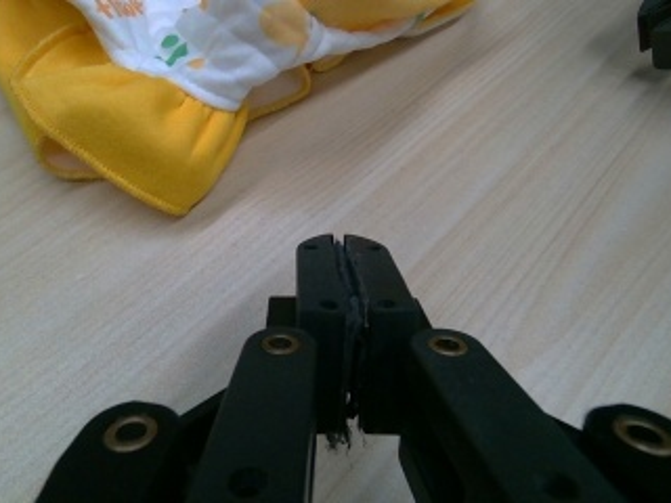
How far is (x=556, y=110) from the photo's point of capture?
196mm

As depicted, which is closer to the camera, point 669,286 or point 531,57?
point 669,286

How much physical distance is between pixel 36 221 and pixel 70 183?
17 millimetres

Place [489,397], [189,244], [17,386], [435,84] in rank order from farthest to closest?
[435,84] → [189,244] → [17,386] → [489,397]

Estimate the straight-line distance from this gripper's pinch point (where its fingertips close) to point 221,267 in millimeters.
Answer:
41

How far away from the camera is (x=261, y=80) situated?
0.465 feet

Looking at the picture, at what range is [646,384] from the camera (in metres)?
0.14

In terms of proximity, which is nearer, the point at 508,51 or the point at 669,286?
the point at 669,286

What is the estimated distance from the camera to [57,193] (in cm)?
13.7

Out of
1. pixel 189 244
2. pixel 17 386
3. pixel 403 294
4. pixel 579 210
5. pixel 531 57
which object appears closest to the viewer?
pixel 403 294

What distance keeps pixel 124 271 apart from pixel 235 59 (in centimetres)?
7.2

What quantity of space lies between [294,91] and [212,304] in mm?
88

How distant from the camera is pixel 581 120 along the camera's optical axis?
19.4 cm

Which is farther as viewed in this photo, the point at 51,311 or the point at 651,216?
the point at 651,216

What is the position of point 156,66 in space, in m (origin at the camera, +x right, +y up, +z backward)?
(-0.054, 0.056, -0.131)

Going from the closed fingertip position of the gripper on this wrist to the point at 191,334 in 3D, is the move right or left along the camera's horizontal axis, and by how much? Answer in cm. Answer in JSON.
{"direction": "left", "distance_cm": 4.0}

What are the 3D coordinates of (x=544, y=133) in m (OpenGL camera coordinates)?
(0.082, 0.047, -0.186)

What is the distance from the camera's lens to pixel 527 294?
0.475 feet

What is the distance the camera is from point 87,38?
0.473 feet

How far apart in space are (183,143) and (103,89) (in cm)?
2.6

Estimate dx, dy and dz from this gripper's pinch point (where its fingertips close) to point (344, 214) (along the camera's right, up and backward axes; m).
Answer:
(0.002, 0.018, -0.037)

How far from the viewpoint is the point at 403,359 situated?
7.6 centimetres

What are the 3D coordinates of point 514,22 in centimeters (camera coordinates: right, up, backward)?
(8.7, 11.2, -22.8)

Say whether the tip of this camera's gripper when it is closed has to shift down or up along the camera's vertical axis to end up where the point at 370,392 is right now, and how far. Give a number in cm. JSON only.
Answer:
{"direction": "down", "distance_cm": 1.8}

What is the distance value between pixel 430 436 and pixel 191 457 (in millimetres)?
35

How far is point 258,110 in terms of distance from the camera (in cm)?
16.2

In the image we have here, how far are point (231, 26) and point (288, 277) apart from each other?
7.7 cm
